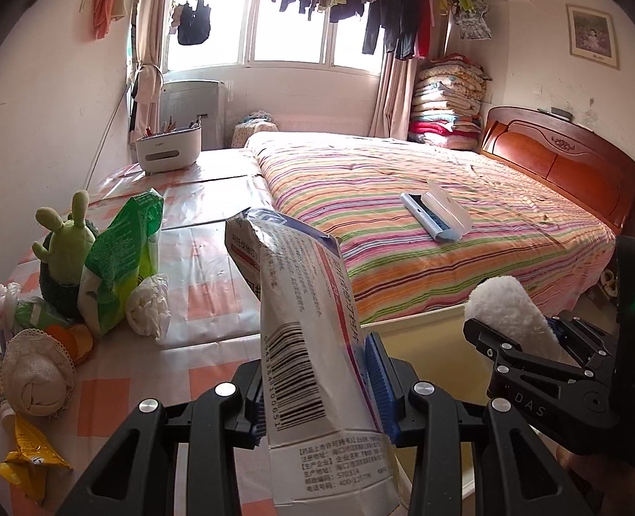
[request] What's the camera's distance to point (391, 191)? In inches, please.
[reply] 21.7 in.
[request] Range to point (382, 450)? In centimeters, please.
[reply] 6.3 cm.
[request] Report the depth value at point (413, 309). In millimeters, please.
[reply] 321 mm.
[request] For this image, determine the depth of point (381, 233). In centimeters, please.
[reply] 38.5 cm.
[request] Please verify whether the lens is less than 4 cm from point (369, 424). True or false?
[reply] False.
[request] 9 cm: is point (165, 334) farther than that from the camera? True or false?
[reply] True.
